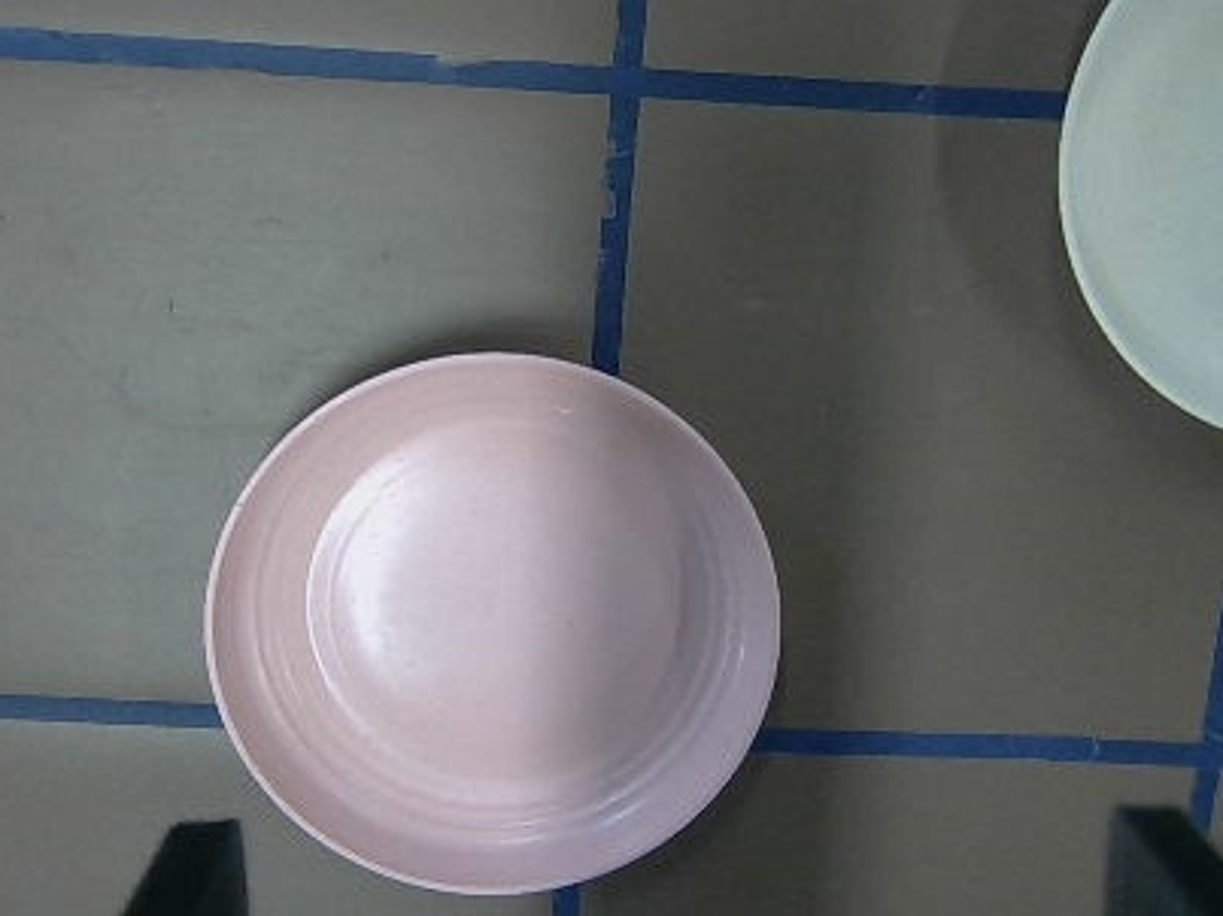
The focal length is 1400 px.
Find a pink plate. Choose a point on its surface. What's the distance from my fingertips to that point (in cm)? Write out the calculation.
Where the fingertips would meet: pixel (666, 845), depth ≈ 16.0 cm
Pink plate: pixel (493, 602), depth ≈ 51.8 cm
Forward = object depth − fingertip depth = 51.8 − 16.0 = 35.8 cm
Right of the fingertips ≈ -3.7 cm
Down from the fingertips ≈ 4.0 cm
Total distance = √(forward² + right² + down²) = √(35.8² + (-3.7)² + 4.0²) = 36.2 cm
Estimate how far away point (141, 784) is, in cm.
53.1
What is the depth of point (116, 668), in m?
0.521
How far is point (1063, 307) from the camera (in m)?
0.501
